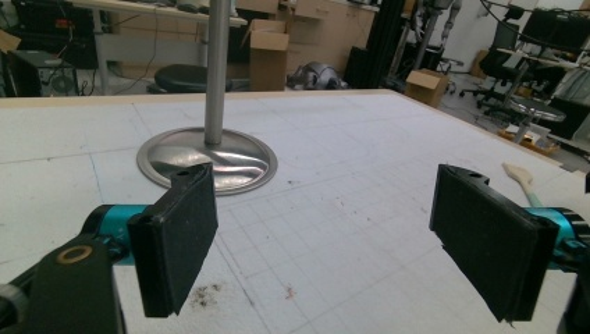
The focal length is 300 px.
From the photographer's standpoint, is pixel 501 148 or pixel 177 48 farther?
pixel 177 48

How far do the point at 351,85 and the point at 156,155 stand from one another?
10.445ft

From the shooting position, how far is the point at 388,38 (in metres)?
1.504

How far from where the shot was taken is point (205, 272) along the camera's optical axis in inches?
8.26

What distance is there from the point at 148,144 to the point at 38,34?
255.9cm

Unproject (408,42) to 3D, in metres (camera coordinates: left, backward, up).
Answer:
(-1.330, -3.531, 1.464)

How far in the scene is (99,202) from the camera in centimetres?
24.9

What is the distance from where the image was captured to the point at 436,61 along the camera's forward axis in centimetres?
355.1

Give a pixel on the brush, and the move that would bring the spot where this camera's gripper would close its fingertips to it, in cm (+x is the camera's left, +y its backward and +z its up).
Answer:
[518, 177], offset (-32.4, -33.4, -0.8)

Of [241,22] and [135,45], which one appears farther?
[135,45]

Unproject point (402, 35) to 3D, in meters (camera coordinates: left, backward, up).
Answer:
(-1.239, -3.459, 1.515)

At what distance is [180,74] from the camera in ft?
4.126

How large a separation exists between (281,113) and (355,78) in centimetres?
293.2

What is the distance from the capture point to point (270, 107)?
51.4 cm

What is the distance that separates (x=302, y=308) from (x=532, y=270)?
6.31 inches

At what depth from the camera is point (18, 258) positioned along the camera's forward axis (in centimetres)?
19.4

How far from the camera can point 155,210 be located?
6.9 cm

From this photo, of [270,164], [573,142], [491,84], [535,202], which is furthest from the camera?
[491,84]
